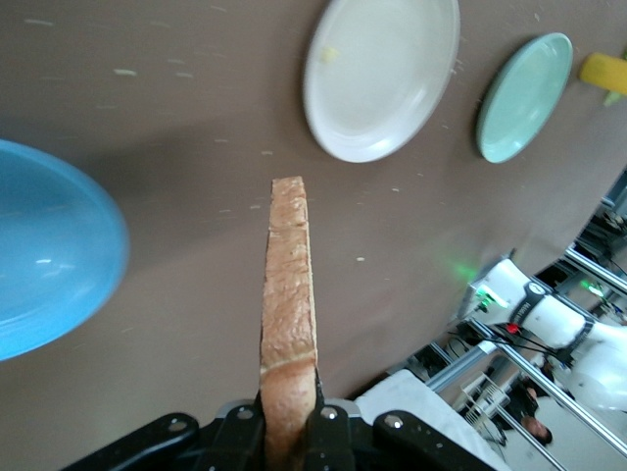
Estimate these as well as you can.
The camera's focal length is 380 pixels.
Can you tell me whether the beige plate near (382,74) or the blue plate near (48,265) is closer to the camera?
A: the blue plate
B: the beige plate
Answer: A
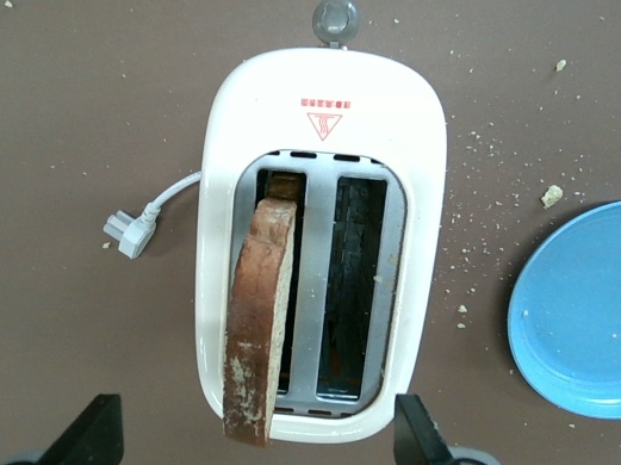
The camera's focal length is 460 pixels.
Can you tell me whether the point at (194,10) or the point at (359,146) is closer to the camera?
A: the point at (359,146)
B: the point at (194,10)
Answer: A
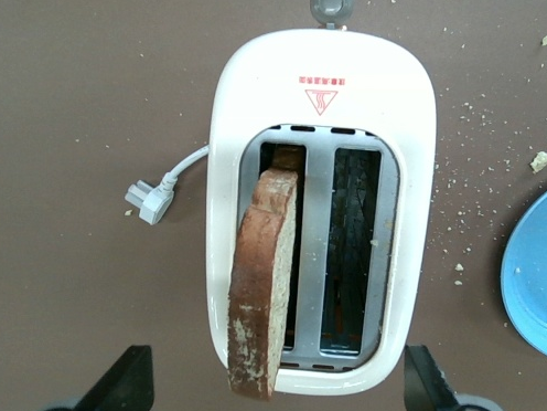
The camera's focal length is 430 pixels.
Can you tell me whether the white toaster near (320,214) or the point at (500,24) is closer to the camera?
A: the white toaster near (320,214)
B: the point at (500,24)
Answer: A
